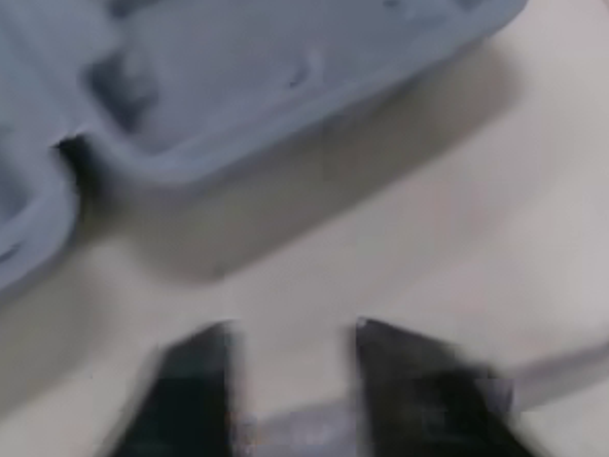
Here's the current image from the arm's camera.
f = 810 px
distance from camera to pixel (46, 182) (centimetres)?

13.9 centimetres, roughly.

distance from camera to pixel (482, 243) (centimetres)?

19.2 centimetres, roughly.

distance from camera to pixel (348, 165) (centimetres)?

18.8 centimetres, roughly.

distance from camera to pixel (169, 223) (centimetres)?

16.4 centimetres, roughly.

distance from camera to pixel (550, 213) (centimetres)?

20.4 centimetres, roughly.

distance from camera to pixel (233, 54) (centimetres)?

17.9 centimetres, roughly.

